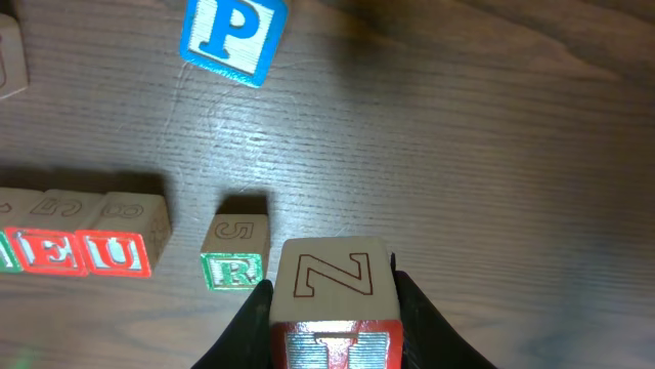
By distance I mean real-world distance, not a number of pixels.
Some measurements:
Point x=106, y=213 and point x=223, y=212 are 55 mm apart.
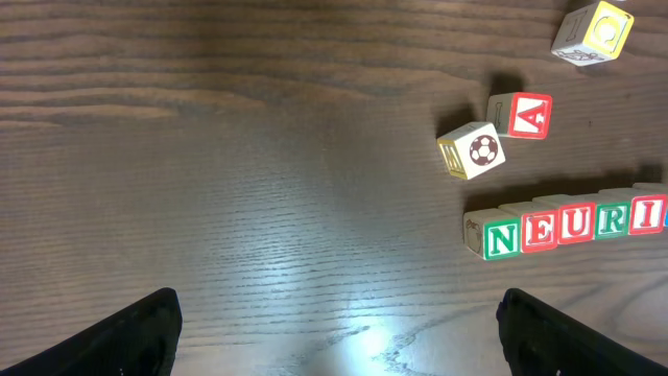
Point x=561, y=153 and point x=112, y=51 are 340 mm apart.
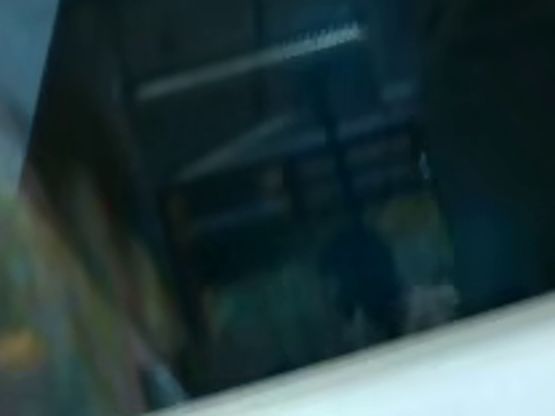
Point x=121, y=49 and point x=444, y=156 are 312 mm apart.
